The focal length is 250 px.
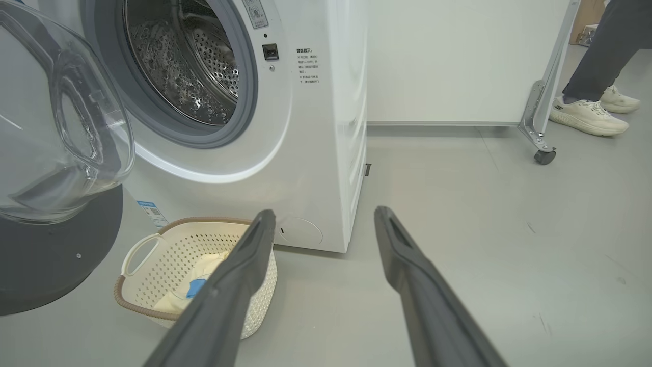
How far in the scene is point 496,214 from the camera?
67.8 cm

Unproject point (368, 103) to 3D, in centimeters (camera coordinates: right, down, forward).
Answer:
(17.5, -31.2, 99.5)

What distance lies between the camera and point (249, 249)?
85 mm

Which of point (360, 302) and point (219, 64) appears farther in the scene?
point (219, 64)

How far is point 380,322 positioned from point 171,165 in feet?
1.816

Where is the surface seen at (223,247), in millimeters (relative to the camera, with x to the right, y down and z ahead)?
(-237, 153, 601)

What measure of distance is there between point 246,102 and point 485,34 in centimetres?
81.4

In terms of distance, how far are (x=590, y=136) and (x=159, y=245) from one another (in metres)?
1.468

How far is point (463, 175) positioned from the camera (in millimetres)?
826

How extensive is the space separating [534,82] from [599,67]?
30.2cm

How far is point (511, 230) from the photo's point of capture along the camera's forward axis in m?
0.631

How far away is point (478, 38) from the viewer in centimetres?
79.6

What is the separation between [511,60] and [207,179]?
99.7cm

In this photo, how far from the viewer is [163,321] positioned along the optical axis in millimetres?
431

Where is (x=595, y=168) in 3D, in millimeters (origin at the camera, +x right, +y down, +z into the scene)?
(879, -48, 778)

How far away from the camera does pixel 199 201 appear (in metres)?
0.599

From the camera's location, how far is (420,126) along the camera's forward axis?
3.689ft

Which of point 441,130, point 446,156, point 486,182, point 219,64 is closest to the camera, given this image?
point 219,64

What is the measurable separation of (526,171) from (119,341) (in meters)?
1.182

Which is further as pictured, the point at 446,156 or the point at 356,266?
the point at 446,156

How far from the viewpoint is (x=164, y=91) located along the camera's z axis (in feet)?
1.793

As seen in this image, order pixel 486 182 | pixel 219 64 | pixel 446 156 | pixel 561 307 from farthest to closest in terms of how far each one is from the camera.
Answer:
pixel 446 156 > pixel 486 182 > pixel 219 64 > pixel 561 307
